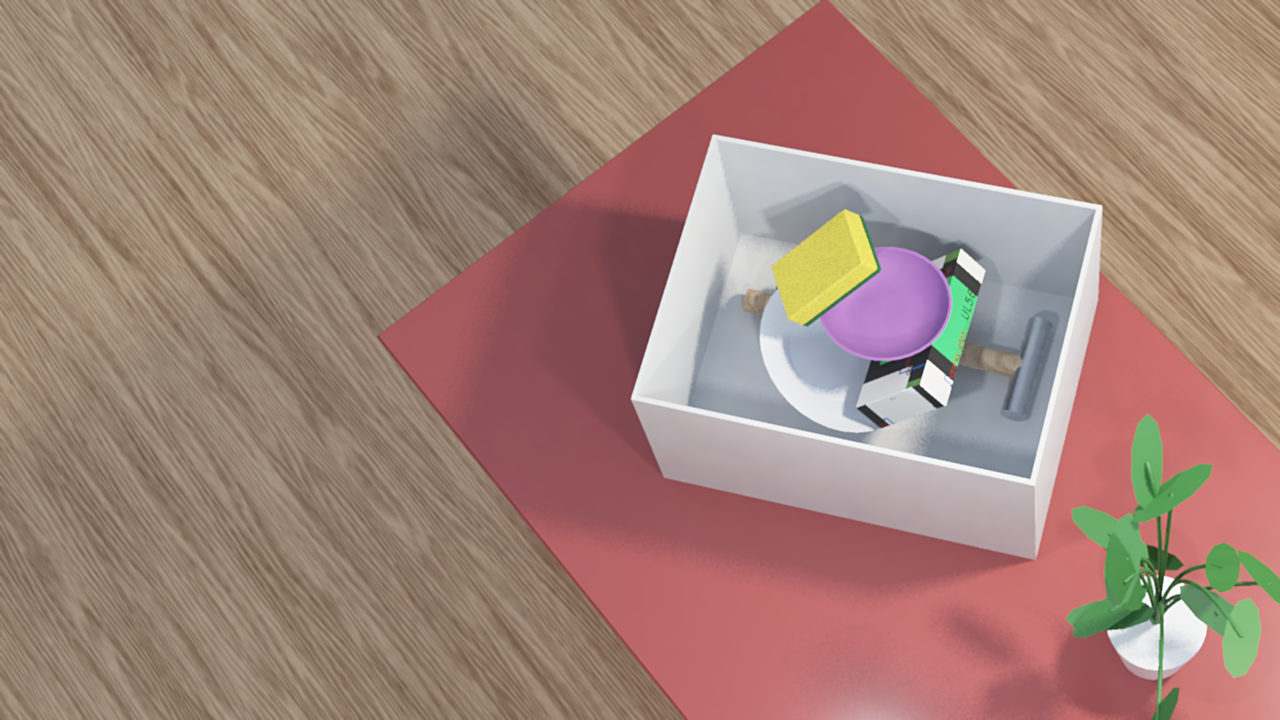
[request] How far from the camera would you say the sponge at pixel (826, 268) is? Answer in a sentence.
[reply] Measured from the camera, the sponge at pixel (826, 268) is 7.8 ft away.
[request] So how far is the sponge at pixel (826, 268) from the bowl at pixel (892, 309)? Answer in a sentence.
[reply] Between the sponge at pixel (826, 268) and the bowl at pixel (892, 309), the distance is 0.3 ft.
[request] How far back from the lens is the bowl at pixel (892, 309)? Answer in a sentence.
[reply] From where the picture was taken, the bowl at pixel (892, 309) is about 8.0 ft away.
[request] The spot at (1019, 174) is how far from the camera? Answer in a sentence.
[reply] The depth of the spot at (1019, 174) is 11.2 ft.
